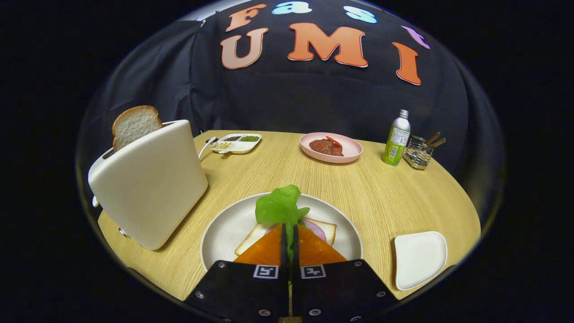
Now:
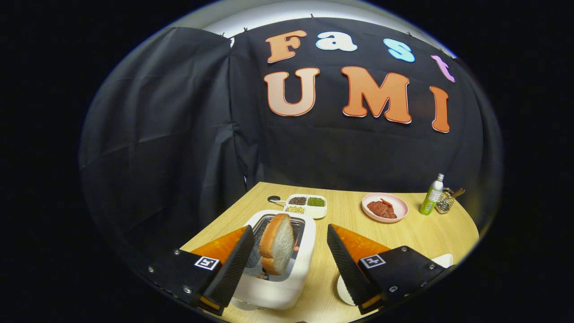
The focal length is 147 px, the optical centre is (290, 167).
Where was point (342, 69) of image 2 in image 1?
[291, 25]
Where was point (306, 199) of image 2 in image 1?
[240, 137]
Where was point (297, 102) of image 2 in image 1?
[245, 56]
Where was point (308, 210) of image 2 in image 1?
[236, 145]
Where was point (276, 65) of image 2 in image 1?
[233, 32]
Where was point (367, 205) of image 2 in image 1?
[308, 143]
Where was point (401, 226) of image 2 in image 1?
[351, 171]
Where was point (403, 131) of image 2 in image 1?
[359, 75]
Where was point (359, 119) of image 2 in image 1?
[306, 63]
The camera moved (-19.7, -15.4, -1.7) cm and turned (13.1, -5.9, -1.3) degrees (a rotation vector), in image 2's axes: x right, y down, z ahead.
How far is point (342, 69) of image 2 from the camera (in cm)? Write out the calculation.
In image 1: (291, 25)
Lens distortion: too large to triangulate
Depth ≈ 55.0 cm
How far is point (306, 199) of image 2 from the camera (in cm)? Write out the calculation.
In image 1: (240, 137)
Lens distortion: too large to triangulate
Depth ≈ 59.1 cm
